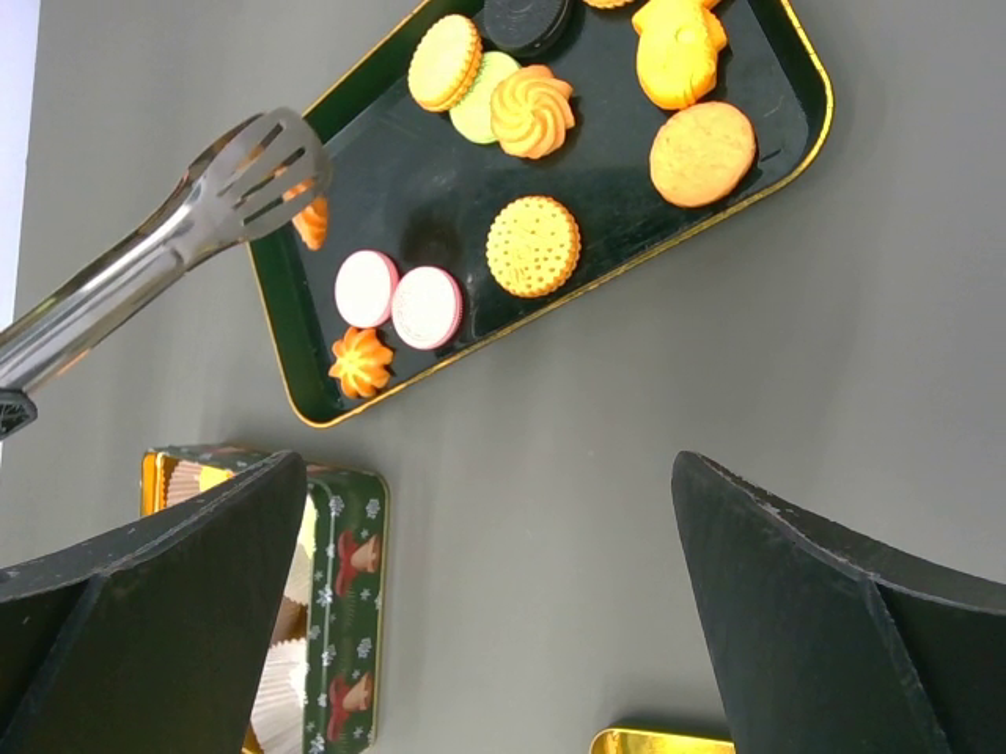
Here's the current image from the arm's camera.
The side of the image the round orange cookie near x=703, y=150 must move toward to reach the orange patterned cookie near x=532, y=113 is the left.
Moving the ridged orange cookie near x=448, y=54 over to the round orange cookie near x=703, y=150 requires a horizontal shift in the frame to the right.
